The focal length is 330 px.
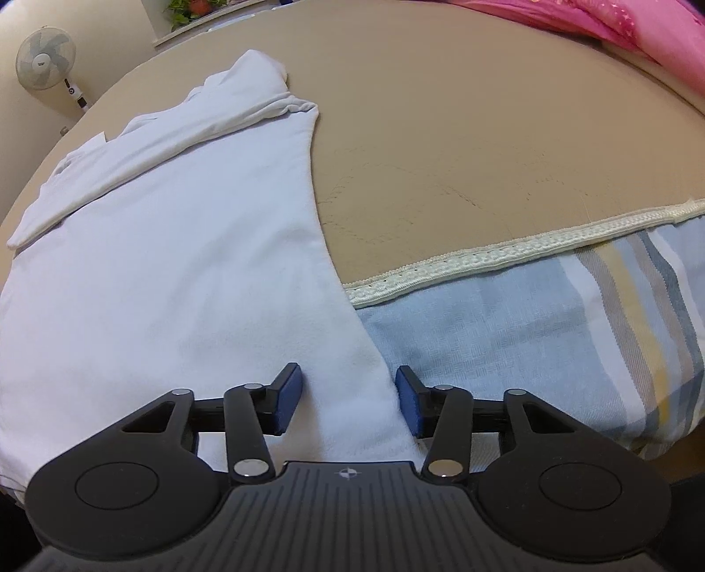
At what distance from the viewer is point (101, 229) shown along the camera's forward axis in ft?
0.857

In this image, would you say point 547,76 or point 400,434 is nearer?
point 400,434

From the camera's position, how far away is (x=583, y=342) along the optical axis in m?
0.140

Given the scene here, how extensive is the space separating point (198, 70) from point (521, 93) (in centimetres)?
66.4

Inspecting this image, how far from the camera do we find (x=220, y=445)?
0.436 ft

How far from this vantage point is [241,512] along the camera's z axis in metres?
0.044

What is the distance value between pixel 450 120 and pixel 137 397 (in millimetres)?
320

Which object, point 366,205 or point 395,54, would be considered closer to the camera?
point 366,205

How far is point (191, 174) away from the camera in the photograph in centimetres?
27.0

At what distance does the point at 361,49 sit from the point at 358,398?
0.506 meters

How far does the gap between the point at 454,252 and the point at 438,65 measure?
0.318 metres

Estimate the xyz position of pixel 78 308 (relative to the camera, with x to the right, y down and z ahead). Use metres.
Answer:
(-0.235, 0.012, 0.210)

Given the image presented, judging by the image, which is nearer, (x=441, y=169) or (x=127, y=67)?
(x=441, y=169)

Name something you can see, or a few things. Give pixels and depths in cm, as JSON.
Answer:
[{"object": "shirt", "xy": [176, 264], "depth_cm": 21.0}]

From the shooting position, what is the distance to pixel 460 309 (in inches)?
6.34

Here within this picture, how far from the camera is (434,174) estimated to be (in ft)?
0.701

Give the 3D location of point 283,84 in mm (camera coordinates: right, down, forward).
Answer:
(-77, -235, 309)

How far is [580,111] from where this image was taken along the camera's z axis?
24.8 cm
